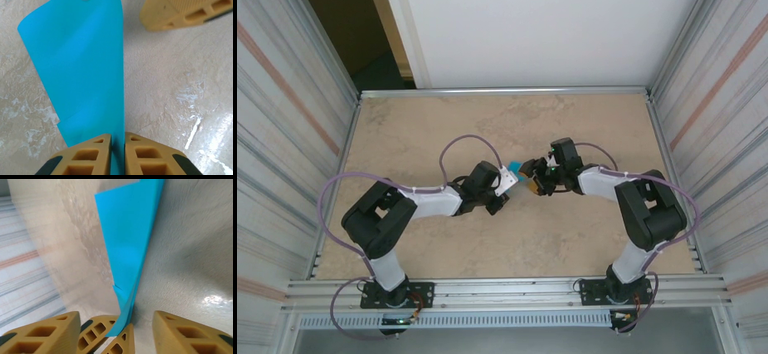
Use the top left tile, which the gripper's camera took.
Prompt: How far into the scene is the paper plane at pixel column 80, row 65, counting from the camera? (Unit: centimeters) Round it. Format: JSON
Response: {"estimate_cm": 12}

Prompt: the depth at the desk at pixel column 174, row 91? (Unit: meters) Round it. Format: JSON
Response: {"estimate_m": 0.12}

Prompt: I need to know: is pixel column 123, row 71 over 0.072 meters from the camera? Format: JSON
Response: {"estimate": true}

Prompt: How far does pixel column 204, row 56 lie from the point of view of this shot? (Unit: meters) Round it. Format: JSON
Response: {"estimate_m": 0.12}

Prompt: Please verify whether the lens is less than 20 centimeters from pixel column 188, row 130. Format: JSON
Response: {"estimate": true}

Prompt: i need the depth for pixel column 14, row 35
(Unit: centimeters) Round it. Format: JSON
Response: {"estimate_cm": 14}

